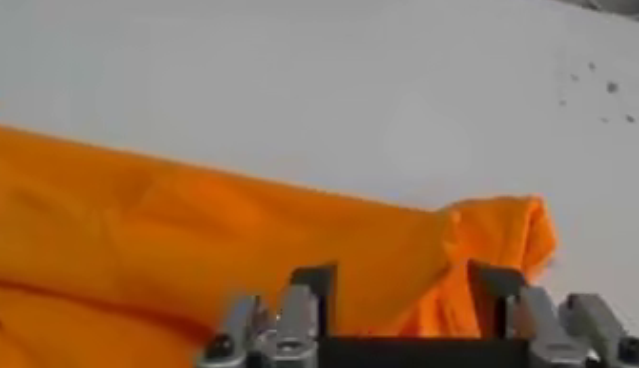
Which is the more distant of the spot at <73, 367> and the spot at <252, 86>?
the spot at <252, 86>
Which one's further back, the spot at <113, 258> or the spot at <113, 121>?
the spot at <113, 121>
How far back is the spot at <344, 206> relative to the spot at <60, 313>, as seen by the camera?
4.7 cm
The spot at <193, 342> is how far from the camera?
27.0 cm
